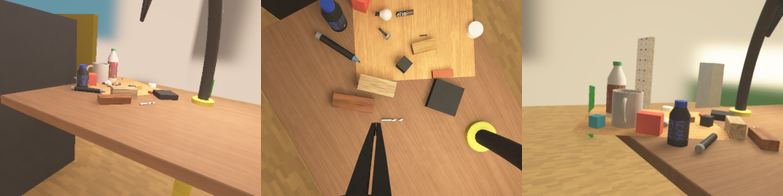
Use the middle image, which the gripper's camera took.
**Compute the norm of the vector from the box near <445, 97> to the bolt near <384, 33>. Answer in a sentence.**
Measured point to point, the box near <445, 97> and the bolt near <384, 33> are 0.251 m apart.

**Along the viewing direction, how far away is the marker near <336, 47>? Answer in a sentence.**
Looking through the camera, the marker near <336, 47> is about 0.435 m away.

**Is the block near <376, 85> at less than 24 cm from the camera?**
no

